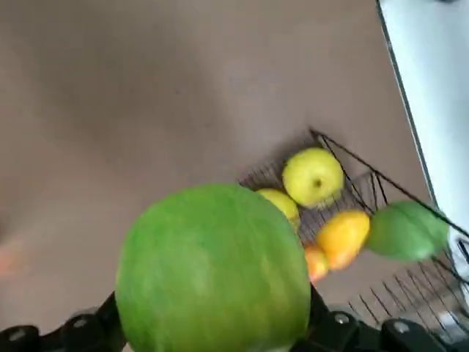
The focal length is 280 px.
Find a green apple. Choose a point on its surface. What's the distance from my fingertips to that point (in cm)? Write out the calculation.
Where the fingertips would meet: at (219, 276), depth ≈ 15.6 cm
Green apple: at (313, 174), depth ≈ 49.8 cm
Forward = object depth - fingertip depth = 49.8 - 15.6 = 34.2 cm
Right of the fingertips ≈ 14.5 cm
Down from the fingertips ≈ -6.0 cm
Distance = √(forward² + right² + down²) = √(34.2² + 14.5² + (-6.0)²) = 37.6 cm
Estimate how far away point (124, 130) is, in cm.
57.1
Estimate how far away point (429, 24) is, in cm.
52.9
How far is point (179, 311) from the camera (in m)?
0.090
